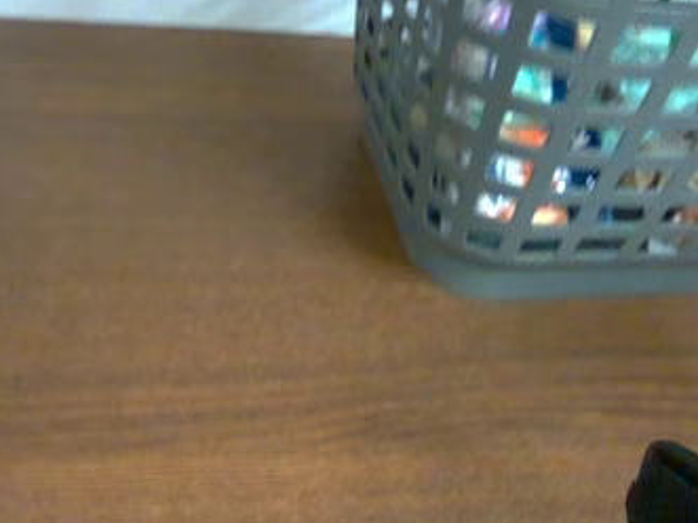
The basket @ x=665, y=32 is to the right of the end effector, true?
Answer:
yes
on the wrist cam picture how far up or down is the basket @ x=665, y=32 from where the fingers aim
Give it in millimeters. Tell me briefly.
Answer:
The basket @ x=665, y=32 is 29 millimeters up.
How far must the end effector move forward until its tips are level with the basket @ x=665, y=32? Give it in millimeters. Tell me briefly.
Answer:
I'd say 205 millimeters.
